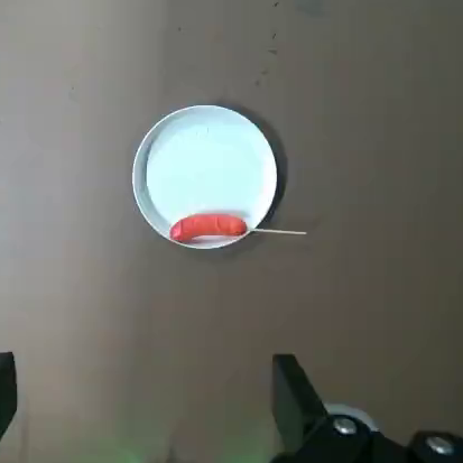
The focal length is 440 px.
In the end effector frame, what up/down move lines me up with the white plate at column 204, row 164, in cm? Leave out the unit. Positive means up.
6.1
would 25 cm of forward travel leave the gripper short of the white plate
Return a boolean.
true
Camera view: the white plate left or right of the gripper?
right
